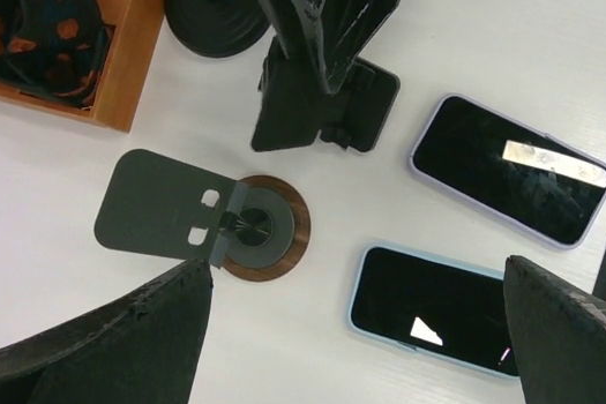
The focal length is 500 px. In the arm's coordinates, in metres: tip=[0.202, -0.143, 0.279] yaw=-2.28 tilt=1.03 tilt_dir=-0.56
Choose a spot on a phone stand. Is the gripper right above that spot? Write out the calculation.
Phone stand: pixel (186, 214)
Spot straight below the gripper: (433, 268)
Gap right in the image ~ -0.166 m
Gap up in the image ~ 0.038 m
Image right, in the arm's axes = (cos(yaw), sin(yaw)) = (cos(-2.28), sin(-2.28)) = (-0.651, -0.759)
Image up, in the arm's axes = (-sin(yaw), cos(yaw)) = (0.759, -0.651)
Move = gap right * image right + gap up * image up = -0.166 * (-0.651, -0.759) + 0.038 * (0.759, -0.651) = (0.137, 0.101) m
Target = tip + move = (0.202, -0.143) + (0.137, 0.101) = (0.339, -0.042) m
Length of the move = sqrt(0.137**2 + 0.101**2) = 0.170 m
Lined up (within 0.02 m)? 0.170 >= 0.02, so no
